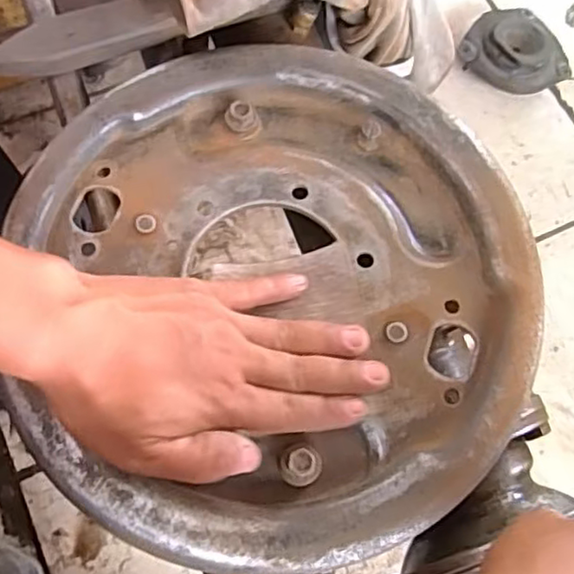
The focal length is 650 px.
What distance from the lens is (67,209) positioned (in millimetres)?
385

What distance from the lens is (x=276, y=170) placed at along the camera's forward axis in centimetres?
39.4

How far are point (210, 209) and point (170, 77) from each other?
0.089m

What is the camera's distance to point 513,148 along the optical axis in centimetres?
83.5

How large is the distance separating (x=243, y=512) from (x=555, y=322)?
56.1cm

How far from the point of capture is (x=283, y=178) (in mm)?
392

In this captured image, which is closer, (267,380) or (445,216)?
(267,380)

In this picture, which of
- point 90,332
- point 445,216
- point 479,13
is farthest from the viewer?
point 479,13

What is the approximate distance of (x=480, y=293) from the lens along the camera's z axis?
371 mm

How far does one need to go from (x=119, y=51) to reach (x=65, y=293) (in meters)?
0.207

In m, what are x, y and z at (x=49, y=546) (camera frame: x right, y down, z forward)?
(-0.230, 0.252, 0.636)

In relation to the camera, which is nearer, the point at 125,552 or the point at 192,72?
the point at 192,72

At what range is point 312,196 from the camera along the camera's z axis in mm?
389

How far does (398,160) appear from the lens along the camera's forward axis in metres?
0.399

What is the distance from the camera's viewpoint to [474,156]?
1.257 ft

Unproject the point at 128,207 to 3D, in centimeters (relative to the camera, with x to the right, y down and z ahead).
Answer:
(-9.4, -4.7, 38.6)

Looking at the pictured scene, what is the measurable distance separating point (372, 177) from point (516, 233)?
0.090 meters

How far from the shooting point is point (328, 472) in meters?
0.346

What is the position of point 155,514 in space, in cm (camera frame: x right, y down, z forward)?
(-6.5, 11.2, 32.3)

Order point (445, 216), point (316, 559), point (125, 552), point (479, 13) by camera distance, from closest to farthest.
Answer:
point (316, 559)
point (445, 216)
point (125, 552)
point (479, 13)

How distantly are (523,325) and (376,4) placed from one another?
23.8cm

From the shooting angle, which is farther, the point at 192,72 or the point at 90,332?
the point at 192,72

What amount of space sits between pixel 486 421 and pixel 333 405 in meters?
0.079
